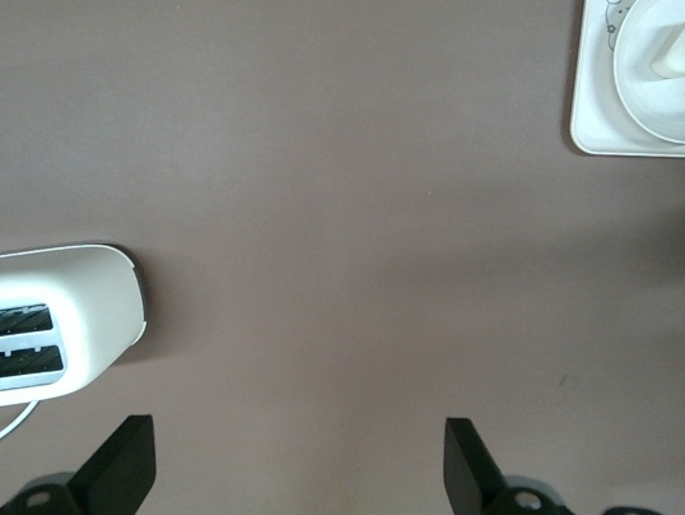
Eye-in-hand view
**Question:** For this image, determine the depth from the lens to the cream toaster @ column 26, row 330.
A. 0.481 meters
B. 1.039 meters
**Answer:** A

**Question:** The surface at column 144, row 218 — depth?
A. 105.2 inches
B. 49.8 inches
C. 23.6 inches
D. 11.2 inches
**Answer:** C

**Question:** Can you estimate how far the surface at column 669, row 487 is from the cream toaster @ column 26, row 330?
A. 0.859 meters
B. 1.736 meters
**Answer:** A

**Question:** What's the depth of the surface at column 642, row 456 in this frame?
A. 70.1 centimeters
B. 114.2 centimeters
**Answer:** A

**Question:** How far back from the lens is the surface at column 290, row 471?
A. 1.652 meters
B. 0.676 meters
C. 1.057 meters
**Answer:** B

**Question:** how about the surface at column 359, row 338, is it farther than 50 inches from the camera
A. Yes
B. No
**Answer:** B

